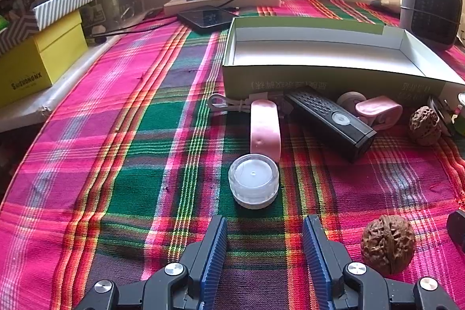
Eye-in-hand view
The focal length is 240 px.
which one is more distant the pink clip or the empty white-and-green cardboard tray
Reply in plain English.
Between the pink clip and the empty white-and-green cardboard tray, the object deeper in the scene is the empty white-and-green cardboard tray.

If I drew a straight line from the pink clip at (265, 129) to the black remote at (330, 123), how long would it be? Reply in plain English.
A string stretched from the pink clip to the black remote would measure 4.2 centimetres.

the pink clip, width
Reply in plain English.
The width of the pink clip is 1.8 centimetres.

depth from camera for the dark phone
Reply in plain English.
The dark phone has a depth from the camera of 35.3 centimetres.

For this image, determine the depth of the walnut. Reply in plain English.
The scene depth at the walnut is 15.3 centimetres.

